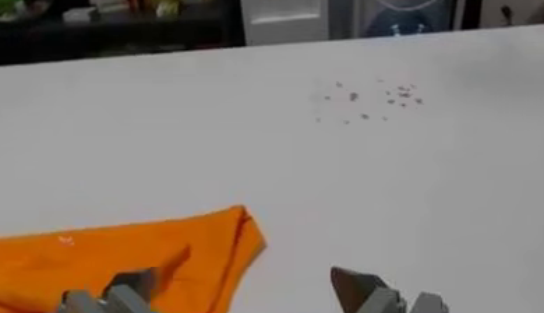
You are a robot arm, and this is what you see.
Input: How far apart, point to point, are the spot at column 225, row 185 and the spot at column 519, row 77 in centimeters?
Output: Looks like 35 cm.
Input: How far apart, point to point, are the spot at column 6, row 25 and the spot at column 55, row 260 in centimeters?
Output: Looks like 191 cm.
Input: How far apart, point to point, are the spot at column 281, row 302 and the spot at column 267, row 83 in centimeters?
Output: Looks like 32 cm.
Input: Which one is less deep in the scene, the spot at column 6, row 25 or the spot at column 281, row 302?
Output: Going with the spot at column 281, row 302.
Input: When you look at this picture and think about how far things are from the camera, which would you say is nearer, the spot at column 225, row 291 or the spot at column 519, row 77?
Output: The spot at column 225, row 291, I think.
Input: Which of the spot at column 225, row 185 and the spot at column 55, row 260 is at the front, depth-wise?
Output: The spot at column 55, row 260, I think.
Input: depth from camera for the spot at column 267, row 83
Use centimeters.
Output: It's about 58 cm away.
